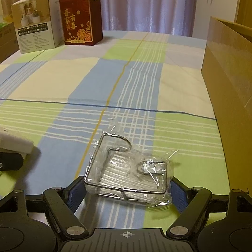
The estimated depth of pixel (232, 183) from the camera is 0.150 meters.
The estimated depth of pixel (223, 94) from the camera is 0.207 meters.
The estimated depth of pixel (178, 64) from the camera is 0.366 meters.
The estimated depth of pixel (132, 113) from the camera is 0.245 meters.
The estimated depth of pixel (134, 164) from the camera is 0.137 meters.
